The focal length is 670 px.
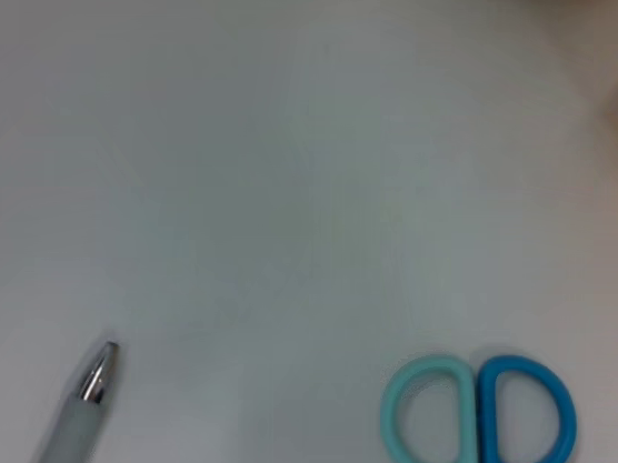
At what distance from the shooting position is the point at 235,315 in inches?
7.73

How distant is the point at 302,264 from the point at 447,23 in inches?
3.47

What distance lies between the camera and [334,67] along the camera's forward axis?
210mm

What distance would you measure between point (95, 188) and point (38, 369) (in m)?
0.055

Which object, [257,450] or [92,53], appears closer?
[257,450]

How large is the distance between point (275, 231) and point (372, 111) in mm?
48

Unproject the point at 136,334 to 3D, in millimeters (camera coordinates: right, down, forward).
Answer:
(-50, 30, 196)

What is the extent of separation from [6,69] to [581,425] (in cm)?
20.2

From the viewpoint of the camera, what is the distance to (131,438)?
19.1 cm

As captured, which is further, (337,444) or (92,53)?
(92,53)

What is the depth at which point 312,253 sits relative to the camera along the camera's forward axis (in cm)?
19.9

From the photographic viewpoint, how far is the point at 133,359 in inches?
7.67

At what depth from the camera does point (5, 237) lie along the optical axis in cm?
20.3

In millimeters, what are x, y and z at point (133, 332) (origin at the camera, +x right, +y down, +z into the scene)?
(-51, 29, 196)

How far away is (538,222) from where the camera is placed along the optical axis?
0.655 feet

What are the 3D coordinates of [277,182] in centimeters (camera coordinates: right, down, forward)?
(-1.0, -1.5, 20.4)

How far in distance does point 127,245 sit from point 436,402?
0.101 metres

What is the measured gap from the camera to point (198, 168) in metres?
0.205

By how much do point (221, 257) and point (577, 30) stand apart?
130 mm

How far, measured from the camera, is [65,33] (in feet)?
0.704
